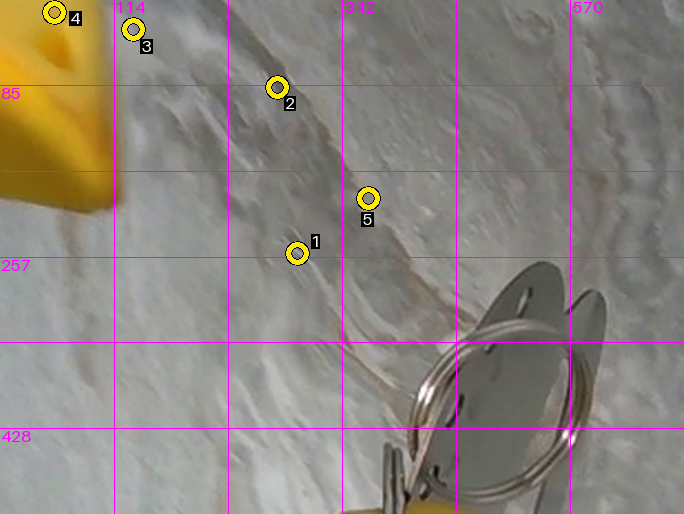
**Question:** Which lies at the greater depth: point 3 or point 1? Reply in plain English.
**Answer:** Between point 3 and point 1, the object deeper in the scene is point 3.

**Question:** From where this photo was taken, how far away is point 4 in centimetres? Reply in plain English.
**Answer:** The distance from the camera to point 4 is 10.5 centimeters.

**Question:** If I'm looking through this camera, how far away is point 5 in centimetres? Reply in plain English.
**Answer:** The range from the camera to point 5 is 38.4 centimeters.

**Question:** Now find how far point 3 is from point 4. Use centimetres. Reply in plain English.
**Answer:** The estimated distance from point 3 to point 4 is 38.2 centimeters.

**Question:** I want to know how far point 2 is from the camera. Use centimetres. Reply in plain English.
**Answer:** Point 2 lies at roughly 42.5 centimeters from the camera.

